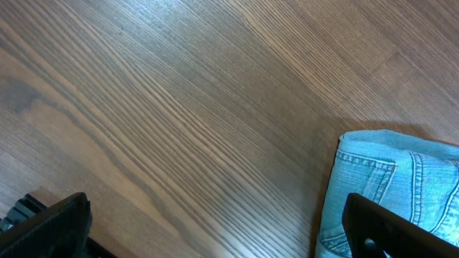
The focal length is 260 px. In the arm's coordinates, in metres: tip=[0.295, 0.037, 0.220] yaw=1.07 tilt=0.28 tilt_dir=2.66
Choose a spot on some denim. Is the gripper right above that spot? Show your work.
Denim: at (412, 173)
Going straight down, the gripper lands at: (219, 107)
Error right in the picture ≈ 0.216 m
Error up in the picture ≈ -0.063 m
Picture right, in the arm's axes = (cos(yaw), sin(yaw)) = (cos(1.07), sin(1.07)) = (0.480, 0.877)
Picture up, in the arm's axes = (-sin(yaw), cos(yaw)) = (-0.877, 0.480)
Move = error right * picture right + error up * picture up = 0.216 * (0.480, 0.877) + (-0.063) * (-0.877, 0.480) = (0.159, 0.159) m
Goal = tip + move = (0.295, 0.037) + (0.159, 0.159) = (0.454, 0.196) m
Distance to move = sqrt(0.159^2 + 0.159^2) = 0.225 m
Lined up (within 0.02 m)? 0.225 >= 0.02, so no
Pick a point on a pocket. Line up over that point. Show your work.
Pocket: at (362, 174)
Going straight down, the gripper lands at: (219, 107)
Error right in the picture ≈ 0.166 m
Error up in the picture ≈ -0.070 m
Picture right, in the arm's axes = (cos(yaw), sin(yaw)) = (cos(1.07), sin(1.07)) = (0.480, 0.877)
Picture up, in the arm's axes = (-sin(yaw), cos(yaw)) = (-0.877, 0.480)
Move = error right * picture right + error up * picture up = 0.166 * (0.480, 0.877) + (-0.070) * (-0.877, 0.480) = (0.141, 0.112) m
Goal = tip + move = (0.295, 0.037) + (0.141, 0.112) = (0.436, 0.149) m
Distance to move = sqrt(0.141^2 + 0.112^2) = 0.180 m
Lined up before moving (within 0.02 m)? 0.180 >= 0.02, so no
